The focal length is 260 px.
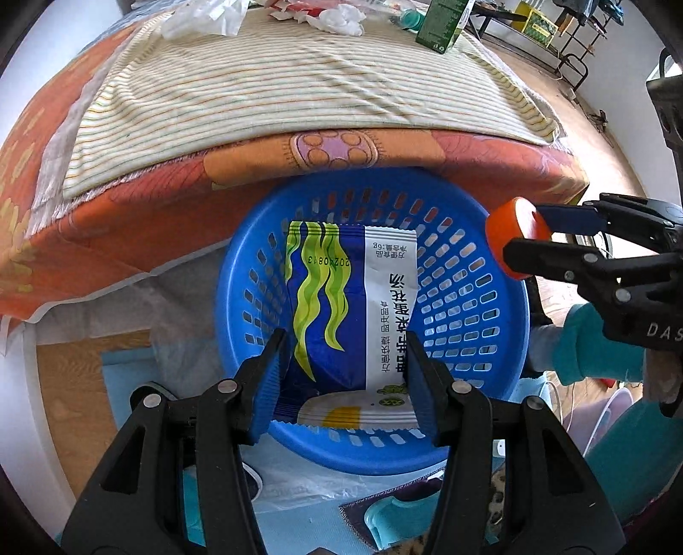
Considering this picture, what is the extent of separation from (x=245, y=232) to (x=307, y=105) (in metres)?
0.099

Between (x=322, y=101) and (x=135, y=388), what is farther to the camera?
(x=135, y=388)

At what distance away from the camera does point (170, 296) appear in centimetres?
38.6

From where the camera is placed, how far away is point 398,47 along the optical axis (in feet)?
0.673

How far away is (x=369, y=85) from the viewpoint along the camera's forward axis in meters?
0.170

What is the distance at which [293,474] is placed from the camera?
1.026 ft

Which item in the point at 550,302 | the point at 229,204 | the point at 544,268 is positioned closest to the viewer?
the point at 544,268

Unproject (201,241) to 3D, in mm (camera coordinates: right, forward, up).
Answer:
(-140, 233, 28)

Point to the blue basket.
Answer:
(478, 384)

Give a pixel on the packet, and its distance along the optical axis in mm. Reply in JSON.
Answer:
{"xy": [345, 307], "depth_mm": 110}

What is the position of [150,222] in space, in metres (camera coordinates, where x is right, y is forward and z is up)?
(-0.149, 0.161, 0.036)

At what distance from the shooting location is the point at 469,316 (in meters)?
0.258

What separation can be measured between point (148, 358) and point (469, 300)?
1.641ft

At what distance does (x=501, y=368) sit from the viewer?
180 mm

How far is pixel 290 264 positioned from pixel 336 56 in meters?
0.191

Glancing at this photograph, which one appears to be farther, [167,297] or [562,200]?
[167,297]

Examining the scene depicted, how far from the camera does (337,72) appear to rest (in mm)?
169

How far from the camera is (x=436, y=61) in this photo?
8.21 inches

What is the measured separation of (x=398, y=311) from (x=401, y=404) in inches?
1.63

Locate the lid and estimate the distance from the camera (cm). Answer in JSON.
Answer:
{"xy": [501, 226], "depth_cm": 11.8}
